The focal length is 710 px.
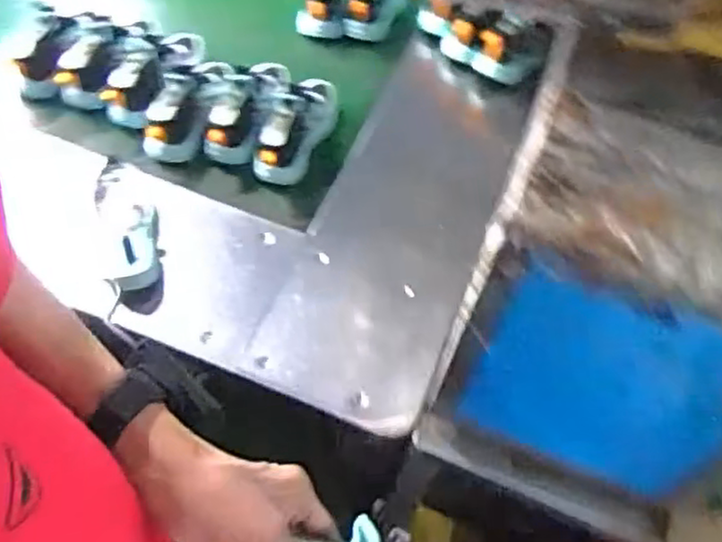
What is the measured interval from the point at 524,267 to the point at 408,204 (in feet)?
1.734

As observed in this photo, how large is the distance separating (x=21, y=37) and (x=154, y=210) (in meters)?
0.542

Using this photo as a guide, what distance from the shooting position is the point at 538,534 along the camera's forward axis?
1.398 meters

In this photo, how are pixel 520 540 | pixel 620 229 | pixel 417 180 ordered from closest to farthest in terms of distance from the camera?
pixel 620 229, pixel 417 180, pixel 520 540

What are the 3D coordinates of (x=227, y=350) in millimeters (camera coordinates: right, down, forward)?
(-177, 105, 931)

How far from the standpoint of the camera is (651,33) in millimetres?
658

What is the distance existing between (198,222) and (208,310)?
0.463 ft

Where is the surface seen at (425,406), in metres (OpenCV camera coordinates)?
(0.080, 0.166, 0.884)

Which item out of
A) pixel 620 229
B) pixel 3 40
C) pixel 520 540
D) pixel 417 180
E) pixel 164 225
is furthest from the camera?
pixel 520 540

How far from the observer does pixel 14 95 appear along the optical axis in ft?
3.841

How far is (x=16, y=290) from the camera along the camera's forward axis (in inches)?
16.32

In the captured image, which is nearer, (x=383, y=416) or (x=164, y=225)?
(x=383, y=416)

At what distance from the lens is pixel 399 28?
51.56 inches

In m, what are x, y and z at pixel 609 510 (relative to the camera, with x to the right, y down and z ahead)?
(0.286, 0.275, 0.840)

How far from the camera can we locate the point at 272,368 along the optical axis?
36.05 inches

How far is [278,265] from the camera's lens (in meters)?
1.012

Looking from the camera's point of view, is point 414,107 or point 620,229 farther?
point 414,107

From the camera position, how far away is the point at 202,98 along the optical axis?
1085mm

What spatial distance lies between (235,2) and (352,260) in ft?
2.361

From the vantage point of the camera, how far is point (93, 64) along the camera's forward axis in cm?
113.1

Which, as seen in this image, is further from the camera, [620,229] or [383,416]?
[383,416]

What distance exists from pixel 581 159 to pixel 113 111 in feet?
2.704

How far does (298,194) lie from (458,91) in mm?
355
